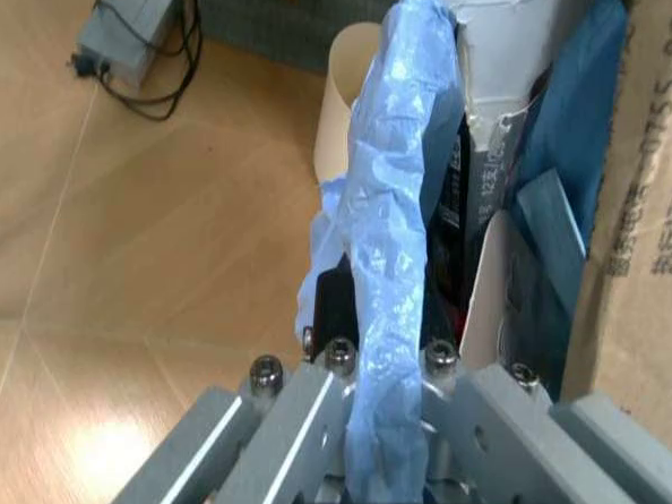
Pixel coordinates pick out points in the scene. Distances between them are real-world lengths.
distance from pixel (138, 384) to pixel (221, 339)? Use a full sentence.
The actual distance between pixel (138, 384) and pixel (221, 339) is close to 0.150 m.
In this picture, how far from the camera is pixel (158, 263)? Use a full sentence.
Pixel (158, 263) appears at a camera distance of 0.723 m.
Next, the distance between pixel (158, 263) and pixel (507, 124). Use a full sentence.
Pixel (158, 263) and pixel (507, 124) are 0.698 m apart.
